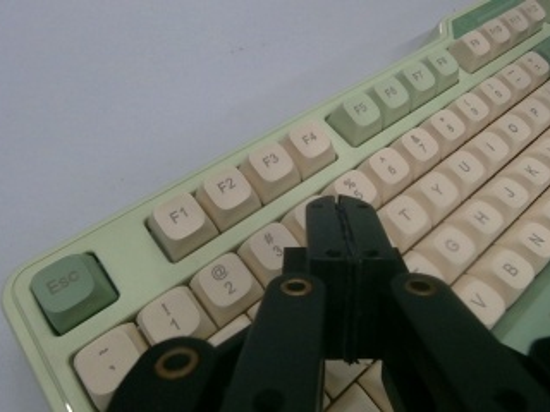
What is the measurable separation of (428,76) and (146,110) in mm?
145

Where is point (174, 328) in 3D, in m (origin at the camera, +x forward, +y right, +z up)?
(0.109, -0.029, -0.036)

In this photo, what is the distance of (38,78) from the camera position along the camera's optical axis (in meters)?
0.216

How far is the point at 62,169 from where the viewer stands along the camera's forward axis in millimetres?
182

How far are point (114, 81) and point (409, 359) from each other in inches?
8.45

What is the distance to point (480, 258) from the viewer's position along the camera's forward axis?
13.4cm

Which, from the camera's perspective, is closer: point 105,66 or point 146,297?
point 146,297

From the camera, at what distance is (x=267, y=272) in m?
0.120

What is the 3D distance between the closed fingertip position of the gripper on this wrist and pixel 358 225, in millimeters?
30

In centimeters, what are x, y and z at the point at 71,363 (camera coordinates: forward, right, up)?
(11.0, -5.8, -4.5)

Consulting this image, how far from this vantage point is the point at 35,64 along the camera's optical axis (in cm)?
22.1

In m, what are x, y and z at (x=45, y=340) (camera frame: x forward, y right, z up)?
(0.112, -0.067, -0.039)

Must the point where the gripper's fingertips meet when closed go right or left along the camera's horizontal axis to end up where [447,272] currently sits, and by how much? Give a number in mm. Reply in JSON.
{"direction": "right", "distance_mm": 43}

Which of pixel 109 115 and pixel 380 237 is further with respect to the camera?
pixel 109 115

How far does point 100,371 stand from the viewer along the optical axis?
10.3cm

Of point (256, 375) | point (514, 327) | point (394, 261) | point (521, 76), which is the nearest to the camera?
point (256, 375)

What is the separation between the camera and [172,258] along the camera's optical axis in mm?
127

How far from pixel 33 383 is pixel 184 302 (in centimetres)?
6.7

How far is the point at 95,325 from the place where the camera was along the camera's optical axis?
115 millimetres

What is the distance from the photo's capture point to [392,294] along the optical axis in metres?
0.066

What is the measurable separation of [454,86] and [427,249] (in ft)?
0.317

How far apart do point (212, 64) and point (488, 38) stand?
15.5cm

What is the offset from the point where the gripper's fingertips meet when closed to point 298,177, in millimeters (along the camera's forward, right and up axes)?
(31, -8, 18)

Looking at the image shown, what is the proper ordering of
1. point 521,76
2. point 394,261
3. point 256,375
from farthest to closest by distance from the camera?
point 521,76, point 394,261, point 256,375

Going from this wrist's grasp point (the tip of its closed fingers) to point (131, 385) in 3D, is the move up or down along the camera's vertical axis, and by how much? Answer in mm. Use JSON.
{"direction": "down", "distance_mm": 18}

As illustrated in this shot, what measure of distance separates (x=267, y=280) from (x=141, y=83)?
152 mm
